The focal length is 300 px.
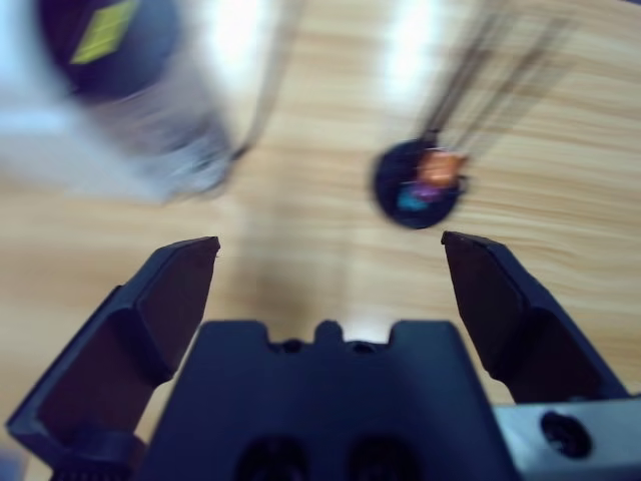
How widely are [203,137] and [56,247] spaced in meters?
0.23

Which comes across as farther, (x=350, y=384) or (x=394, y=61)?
(x=394, y=61)

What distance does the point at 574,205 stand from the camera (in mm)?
353

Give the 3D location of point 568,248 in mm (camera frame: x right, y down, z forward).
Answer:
(279, -7, 343)

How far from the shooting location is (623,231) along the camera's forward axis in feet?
1.14

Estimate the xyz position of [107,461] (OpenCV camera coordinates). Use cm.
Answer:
(-3.9, 3.7, 5.2)

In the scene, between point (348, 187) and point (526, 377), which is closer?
point (526, 377)

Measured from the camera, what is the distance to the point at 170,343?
0.279ft

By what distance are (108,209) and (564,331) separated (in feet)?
1.38

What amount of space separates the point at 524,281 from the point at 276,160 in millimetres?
328

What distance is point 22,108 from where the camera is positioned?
0.19 m

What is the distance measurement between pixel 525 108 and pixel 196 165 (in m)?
0.40

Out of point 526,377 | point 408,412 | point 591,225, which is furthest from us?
point 591,225

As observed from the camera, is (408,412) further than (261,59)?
No

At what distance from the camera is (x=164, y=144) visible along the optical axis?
23.6cm

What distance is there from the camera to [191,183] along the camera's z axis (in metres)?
0.31

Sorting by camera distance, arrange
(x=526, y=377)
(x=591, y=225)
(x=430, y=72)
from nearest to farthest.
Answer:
(x=526, y=377) → (x=591, y=225) → (x=430, y=72)

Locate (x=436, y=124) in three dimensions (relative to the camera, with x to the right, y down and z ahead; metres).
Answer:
(0.135, -0.162, 0.372)

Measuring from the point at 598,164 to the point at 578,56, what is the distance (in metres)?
0.17

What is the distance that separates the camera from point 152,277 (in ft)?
0.26

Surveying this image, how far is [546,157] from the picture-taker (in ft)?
1.20

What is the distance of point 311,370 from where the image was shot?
5.1 cm

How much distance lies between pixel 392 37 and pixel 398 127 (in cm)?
13.6
